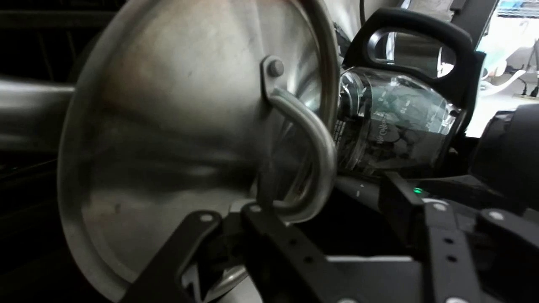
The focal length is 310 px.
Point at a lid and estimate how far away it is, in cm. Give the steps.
Position in the image: (173, 134)
Opposite edges: (60, 150), (334, 150)
Size in the image = 334 - 60 = 274 px
Real size ≈ 10.6 cm
Depth = focal length × real size / size in the image = 310 × 10.6 / 274 = 12.0 cm
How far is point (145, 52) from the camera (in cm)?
10.9
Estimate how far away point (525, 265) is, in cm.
10.7
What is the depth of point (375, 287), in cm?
8.5
